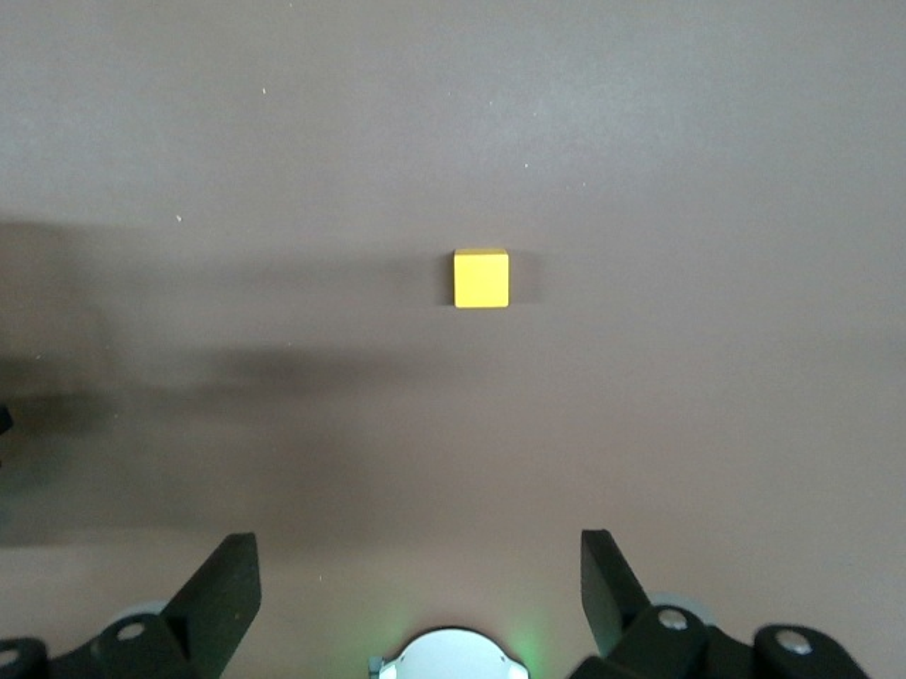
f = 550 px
To face the block at 479,269 head-on, the arm should shift in its camera frame up.
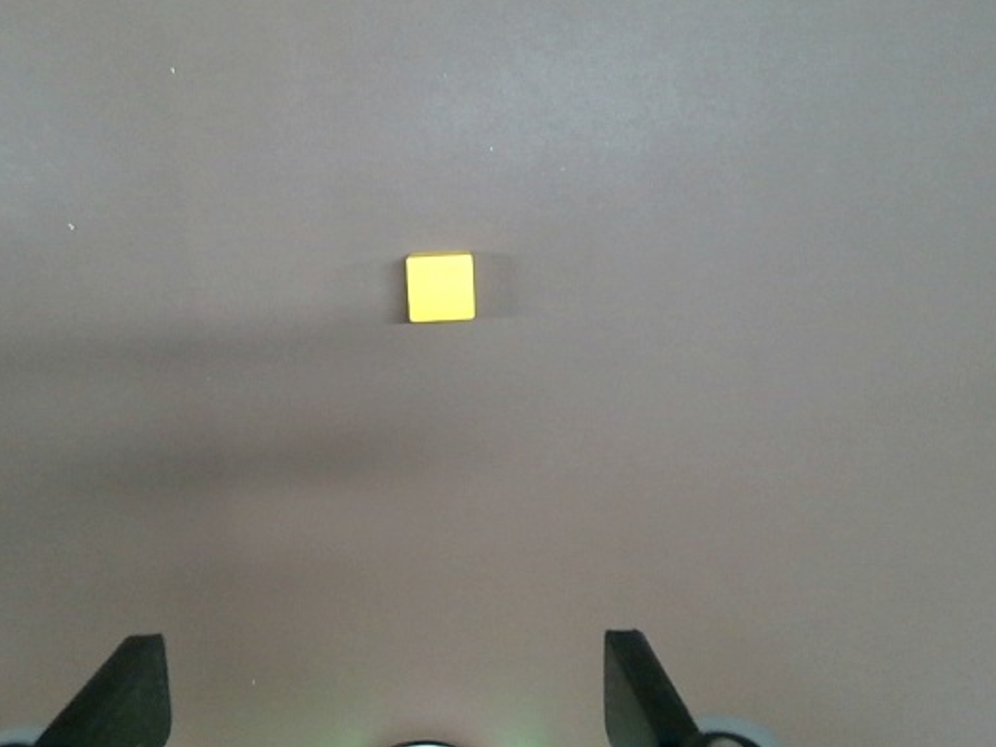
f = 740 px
To face the block at 437,280 head-on, the arm should shift in its camera frame up.
